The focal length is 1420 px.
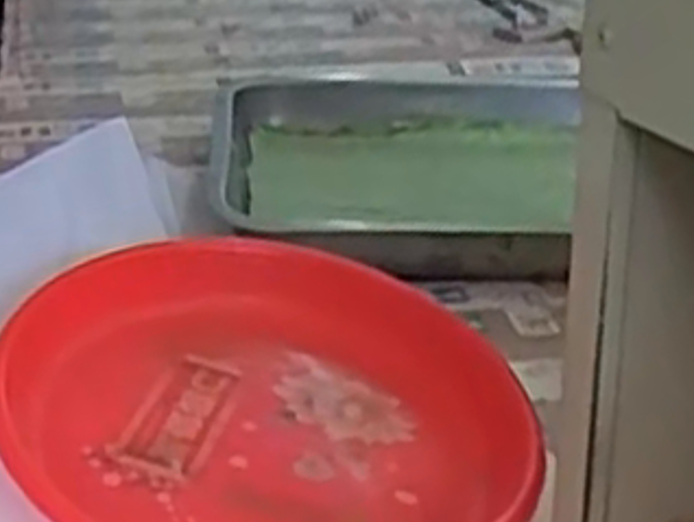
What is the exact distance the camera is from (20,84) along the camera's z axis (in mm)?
1094

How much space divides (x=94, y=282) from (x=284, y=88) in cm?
37.4

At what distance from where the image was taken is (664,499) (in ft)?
1.827

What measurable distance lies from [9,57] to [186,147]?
318 millimetres

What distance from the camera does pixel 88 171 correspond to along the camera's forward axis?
2.275 ft

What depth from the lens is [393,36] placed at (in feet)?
3.985

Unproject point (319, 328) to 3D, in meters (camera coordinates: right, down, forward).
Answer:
(-0.014, 0.034, 0.722)

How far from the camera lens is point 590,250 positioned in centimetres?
49.9

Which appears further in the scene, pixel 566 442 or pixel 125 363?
pixel 125 363

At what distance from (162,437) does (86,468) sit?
0.125 ft

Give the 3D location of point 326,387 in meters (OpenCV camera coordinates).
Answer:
(-0.010, 0.059, 0.671)

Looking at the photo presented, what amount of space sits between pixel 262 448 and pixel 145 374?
0.229 ft

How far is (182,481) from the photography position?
59.8 centimetres

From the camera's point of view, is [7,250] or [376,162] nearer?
[7,250]

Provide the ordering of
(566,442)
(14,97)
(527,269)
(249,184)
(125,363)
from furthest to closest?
(14,97) > (249,184) > (527,269) > (125,363) > (566,442)

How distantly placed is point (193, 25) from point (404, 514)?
2.452 feet

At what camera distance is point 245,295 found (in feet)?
2.325

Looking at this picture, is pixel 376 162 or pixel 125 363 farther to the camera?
pixel 376 162

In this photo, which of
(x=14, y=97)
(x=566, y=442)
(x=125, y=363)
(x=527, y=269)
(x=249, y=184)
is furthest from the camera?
(x=14, y=97)

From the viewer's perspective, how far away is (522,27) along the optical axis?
1.170 m

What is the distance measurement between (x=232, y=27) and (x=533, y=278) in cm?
55.3

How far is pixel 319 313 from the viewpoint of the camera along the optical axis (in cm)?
72.2

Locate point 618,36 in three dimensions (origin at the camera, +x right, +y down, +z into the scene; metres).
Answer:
(0.087, -0.072, 0.459)
